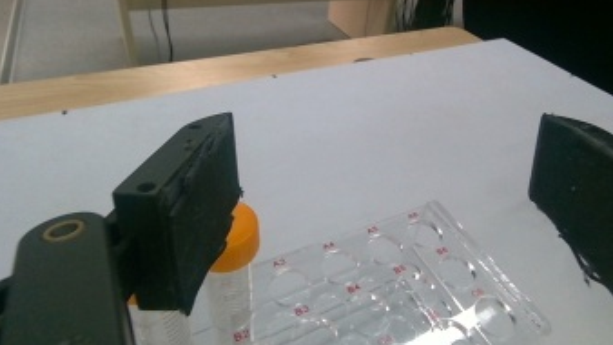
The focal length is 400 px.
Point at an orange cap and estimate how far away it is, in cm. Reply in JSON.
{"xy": [238, 253], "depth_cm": 10.3}
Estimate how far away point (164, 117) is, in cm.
35.8
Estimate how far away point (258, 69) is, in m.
0.492
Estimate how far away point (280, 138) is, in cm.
35.5
